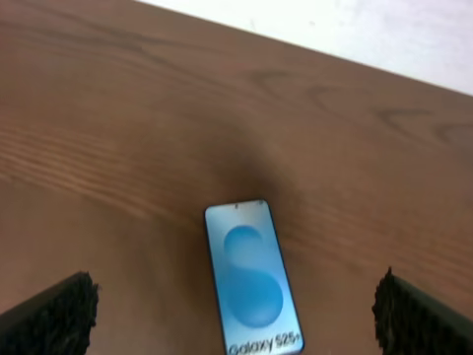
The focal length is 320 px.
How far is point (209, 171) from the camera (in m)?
0.383
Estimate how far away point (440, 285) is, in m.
0.356
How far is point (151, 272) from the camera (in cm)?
31.6
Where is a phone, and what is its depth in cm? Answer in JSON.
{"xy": [257, 309], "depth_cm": 30.6}
